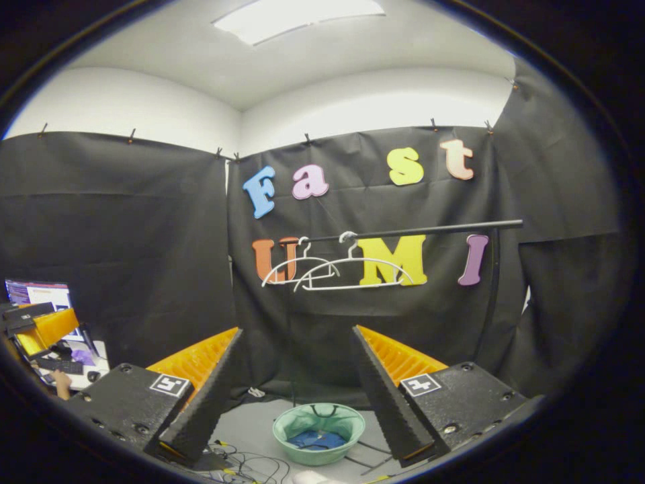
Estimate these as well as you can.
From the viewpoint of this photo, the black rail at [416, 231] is 0.497 m away.
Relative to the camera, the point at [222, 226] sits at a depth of 1.332 m.
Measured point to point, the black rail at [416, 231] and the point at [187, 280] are 1.190 m apart.
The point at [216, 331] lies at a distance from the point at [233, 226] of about 0.808 m.
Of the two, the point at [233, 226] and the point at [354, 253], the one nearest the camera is the point at [354, 253].
